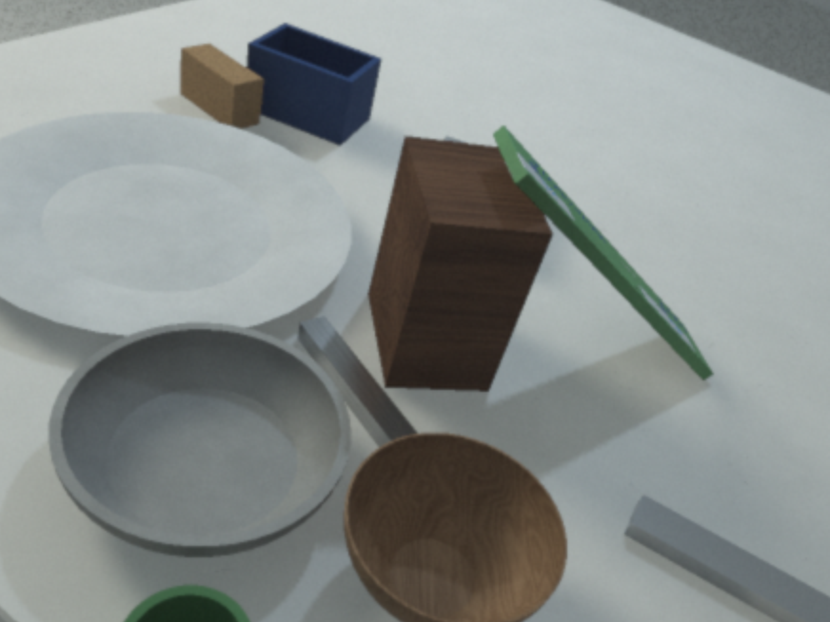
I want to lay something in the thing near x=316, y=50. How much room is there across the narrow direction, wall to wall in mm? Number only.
49

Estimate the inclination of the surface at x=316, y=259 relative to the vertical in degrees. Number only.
79

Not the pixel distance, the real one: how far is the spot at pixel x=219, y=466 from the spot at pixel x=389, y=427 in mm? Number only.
85

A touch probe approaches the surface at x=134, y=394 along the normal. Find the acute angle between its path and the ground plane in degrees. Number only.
53

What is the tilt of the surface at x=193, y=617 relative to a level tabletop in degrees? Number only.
83

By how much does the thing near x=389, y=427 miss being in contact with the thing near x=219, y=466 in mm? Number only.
20

